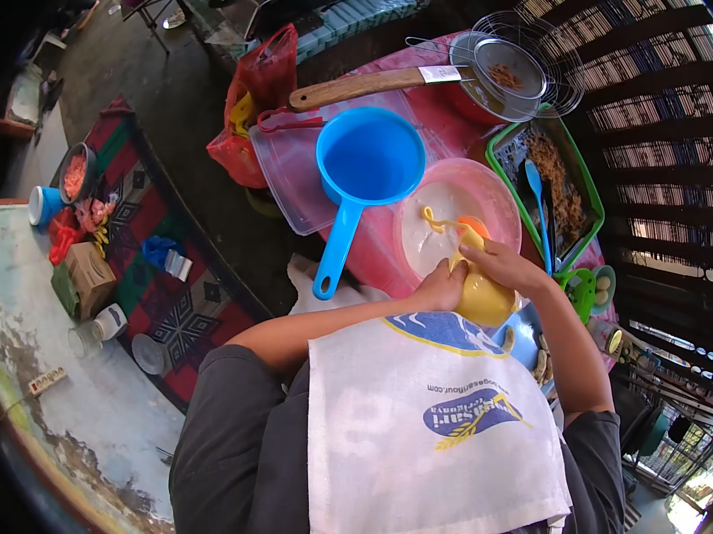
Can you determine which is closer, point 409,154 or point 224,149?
point 409,154

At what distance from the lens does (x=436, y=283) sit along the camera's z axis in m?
0.315

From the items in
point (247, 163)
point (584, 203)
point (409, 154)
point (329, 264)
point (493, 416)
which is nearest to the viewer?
point (493, 416)

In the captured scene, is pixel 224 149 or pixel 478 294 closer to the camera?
pixel 478 294

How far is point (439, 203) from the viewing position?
470 millimetres

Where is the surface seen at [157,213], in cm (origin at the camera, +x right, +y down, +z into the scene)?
(-94.7, -25.4, 102.4)

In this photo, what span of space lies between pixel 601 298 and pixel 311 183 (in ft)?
2.618

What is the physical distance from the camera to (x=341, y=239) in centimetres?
31.4

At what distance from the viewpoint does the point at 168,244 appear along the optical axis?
1.055 meters

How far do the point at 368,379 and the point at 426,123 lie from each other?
18.49 inches

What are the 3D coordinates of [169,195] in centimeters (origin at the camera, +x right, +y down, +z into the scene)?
(-88.4, -33.5, 103.2)

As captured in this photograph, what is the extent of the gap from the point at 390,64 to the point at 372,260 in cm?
39.0

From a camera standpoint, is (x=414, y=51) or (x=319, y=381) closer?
(x=319, y=381)

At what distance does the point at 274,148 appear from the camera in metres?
0.414

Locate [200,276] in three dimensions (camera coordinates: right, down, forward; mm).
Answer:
(-724, 42, 1124)

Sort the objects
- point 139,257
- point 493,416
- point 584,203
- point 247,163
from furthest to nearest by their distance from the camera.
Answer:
point 139,257 → point 584,203 → point 247,163 → point 493,416

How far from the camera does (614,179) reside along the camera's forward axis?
833 mm

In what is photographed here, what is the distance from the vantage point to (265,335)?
0.275 meters

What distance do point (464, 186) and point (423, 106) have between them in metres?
0.180

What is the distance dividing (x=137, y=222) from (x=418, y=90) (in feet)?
4.241

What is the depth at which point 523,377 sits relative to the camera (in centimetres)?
19.5

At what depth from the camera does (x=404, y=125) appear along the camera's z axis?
331 mm

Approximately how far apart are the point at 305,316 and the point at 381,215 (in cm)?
23.9
